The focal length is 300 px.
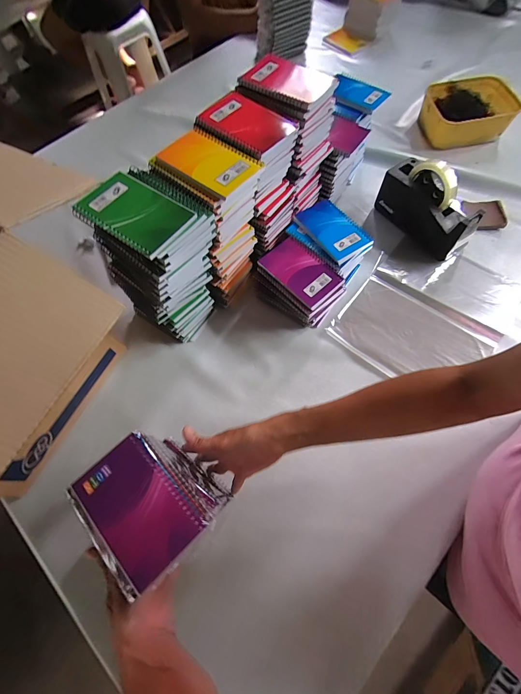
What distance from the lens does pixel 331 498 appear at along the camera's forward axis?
47.0 centimetres

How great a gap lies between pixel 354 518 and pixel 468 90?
1.090m

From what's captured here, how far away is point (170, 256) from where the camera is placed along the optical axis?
14.11 inches

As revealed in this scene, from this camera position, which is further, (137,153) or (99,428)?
(137,153)

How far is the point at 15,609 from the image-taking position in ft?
3.846

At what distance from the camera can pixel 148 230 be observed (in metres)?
0.353

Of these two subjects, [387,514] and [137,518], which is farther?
[387,514]

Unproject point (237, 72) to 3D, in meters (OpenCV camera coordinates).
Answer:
(-0.086, -1.016, 1.110)

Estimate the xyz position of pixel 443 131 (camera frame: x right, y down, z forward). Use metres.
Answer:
(0.461, -0.541, 0.756)

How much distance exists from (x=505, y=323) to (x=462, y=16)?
1.348 m

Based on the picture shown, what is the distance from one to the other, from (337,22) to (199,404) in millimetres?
1483

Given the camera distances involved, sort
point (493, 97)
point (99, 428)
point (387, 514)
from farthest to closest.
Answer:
point (493, 97), point (99, 428), point (387, 514)

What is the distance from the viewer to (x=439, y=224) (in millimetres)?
606

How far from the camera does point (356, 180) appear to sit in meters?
0.742

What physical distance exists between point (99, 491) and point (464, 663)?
118.2 centimetres

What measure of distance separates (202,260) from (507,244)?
66.1 centimetres

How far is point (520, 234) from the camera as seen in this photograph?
656mm

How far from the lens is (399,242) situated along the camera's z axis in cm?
65.0

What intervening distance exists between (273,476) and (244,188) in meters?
0.432

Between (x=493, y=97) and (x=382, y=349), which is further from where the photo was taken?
(x=493, y=97)

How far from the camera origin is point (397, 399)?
1.112 feet

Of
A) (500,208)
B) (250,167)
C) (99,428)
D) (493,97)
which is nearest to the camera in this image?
(250,167)

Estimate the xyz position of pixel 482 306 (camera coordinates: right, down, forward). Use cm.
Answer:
(43.3, -8.0, 58.8)
